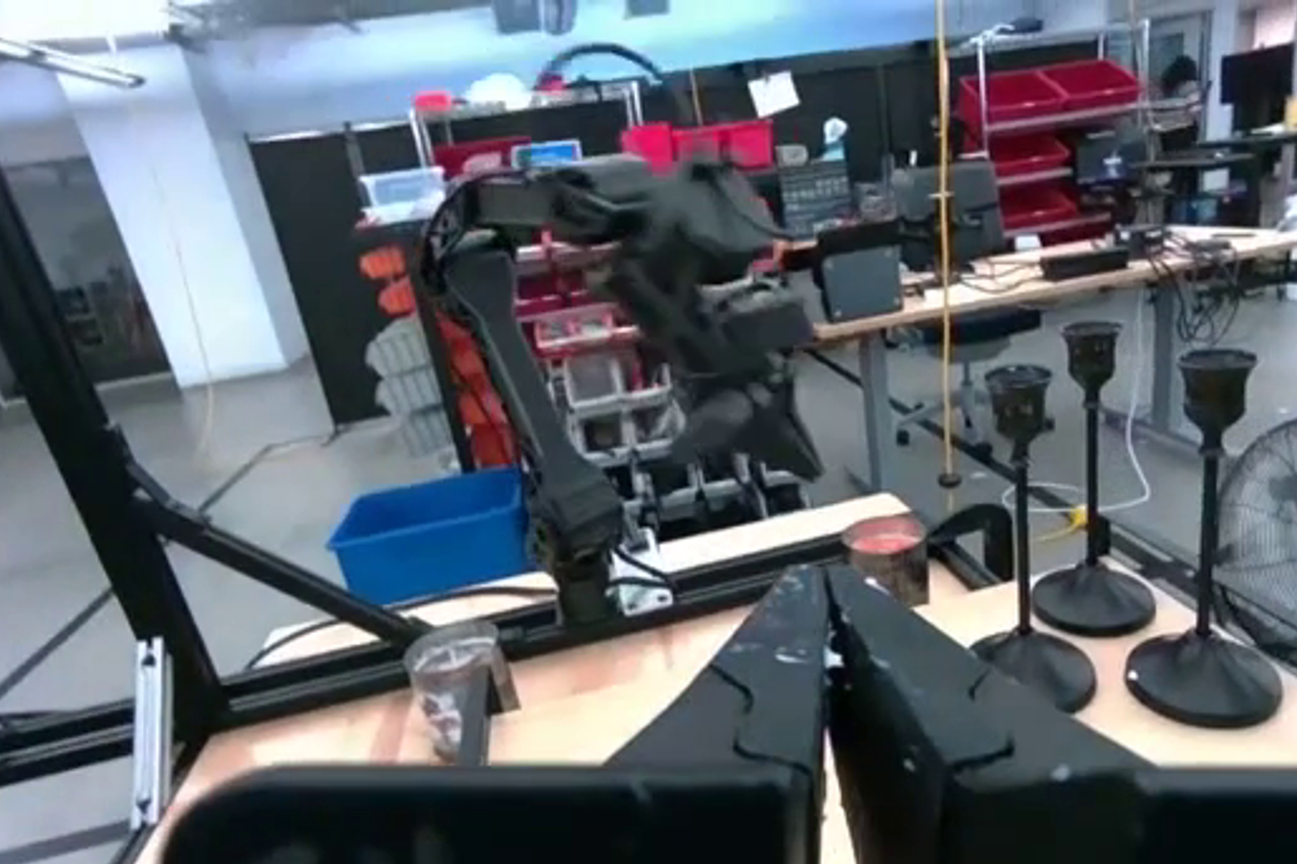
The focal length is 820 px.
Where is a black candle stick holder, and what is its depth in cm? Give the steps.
Pixel: (1200, 678)
Edge pixels: (1203, 351), (1203, 726)
Size in pixels = 726 - 351 = 375 px
Actual size ≈ 17.4 cm
Distance = focal length · actual size / size in pixels = 820 · 17.4 / 375 = 38.0 cm
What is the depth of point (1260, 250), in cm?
267.7
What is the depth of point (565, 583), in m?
0.80
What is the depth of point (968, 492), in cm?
299.3
